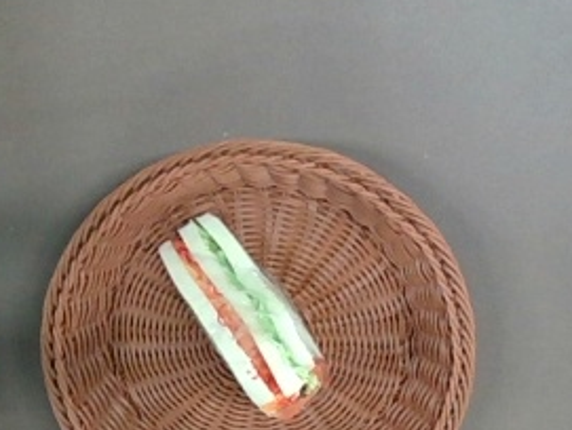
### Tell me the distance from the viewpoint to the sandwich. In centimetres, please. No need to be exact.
roughly 50 cm

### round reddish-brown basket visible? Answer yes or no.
yes

